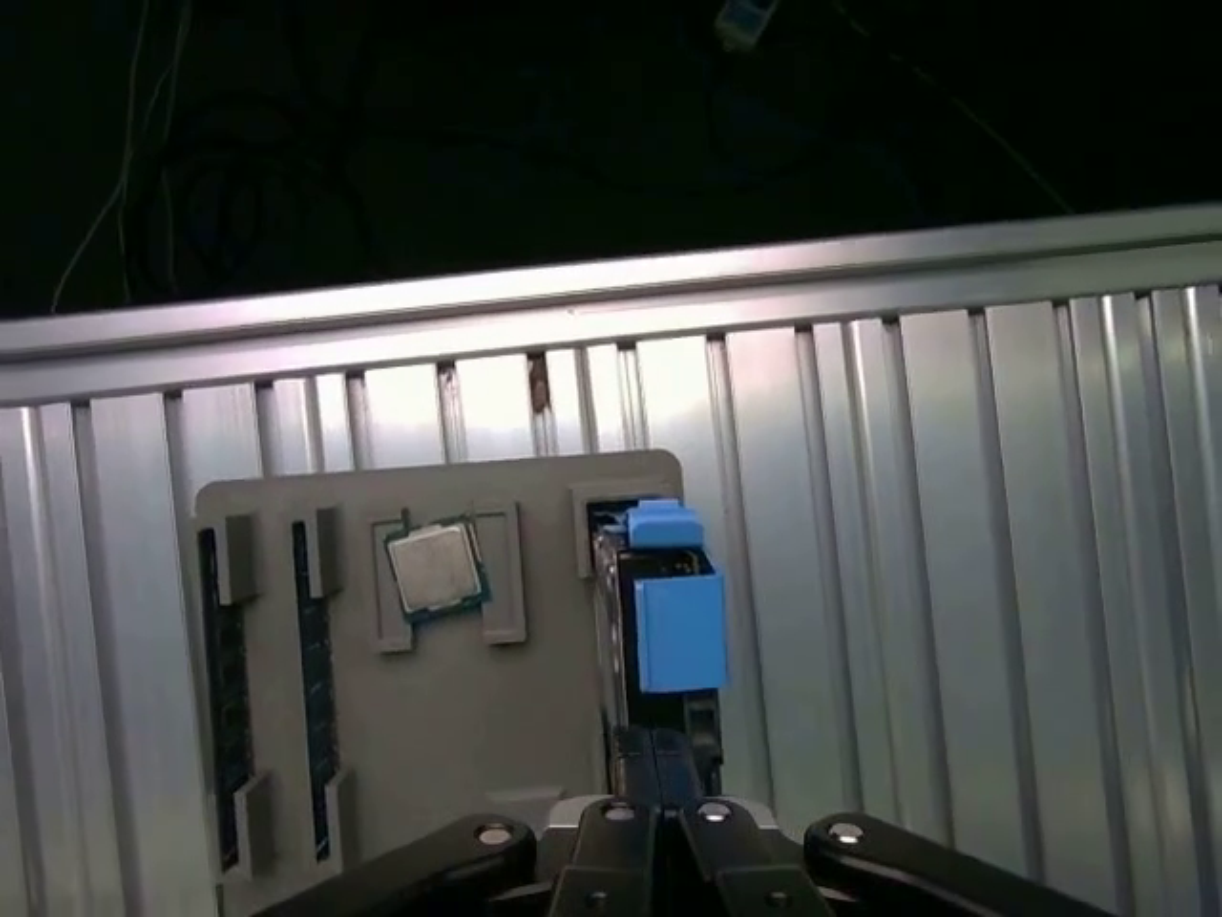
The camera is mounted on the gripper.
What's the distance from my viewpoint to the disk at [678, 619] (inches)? approximately 6.8 in
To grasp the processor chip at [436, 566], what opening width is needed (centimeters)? approximately 3.4 cm
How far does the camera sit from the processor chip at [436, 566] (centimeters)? approximately 31.0 cm
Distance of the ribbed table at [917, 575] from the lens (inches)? approximately 13.2 in
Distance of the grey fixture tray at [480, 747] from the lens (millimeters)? approximately 322 mm
